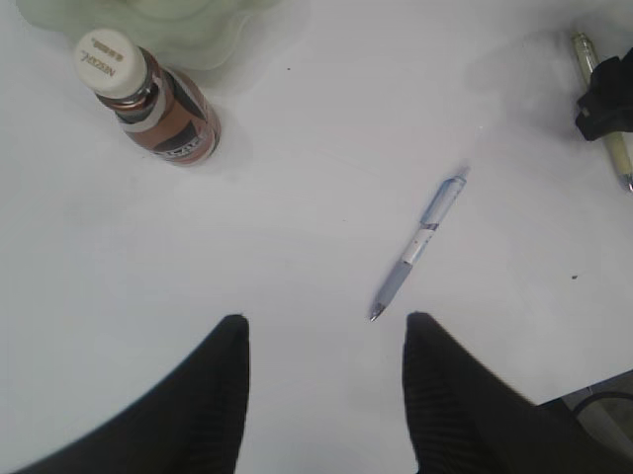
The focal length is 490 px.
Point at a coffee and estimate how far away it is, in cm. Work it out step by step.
Location: (166, 111)
Opposite edges: (119, 123), (172, 70)
Size in pixels = √((172 − 119)² + (123 − 70)²) = 75 px
True size ≈ 4.6 cm
Distance from the camera = focal length × true size ÷ size in pixels = 490 × 4.6 ÷ 75 = 30.1 cm
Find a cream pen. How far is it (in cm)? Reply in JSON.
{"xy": [586, 55], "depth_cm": 41.4}
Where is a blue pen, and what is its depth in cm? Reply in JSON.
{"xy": [420, 244], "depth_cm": 39.6}
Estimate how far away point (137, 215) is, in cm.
40.4
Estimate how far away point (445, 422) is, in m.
0.088
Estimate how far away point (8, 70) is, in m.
0.408
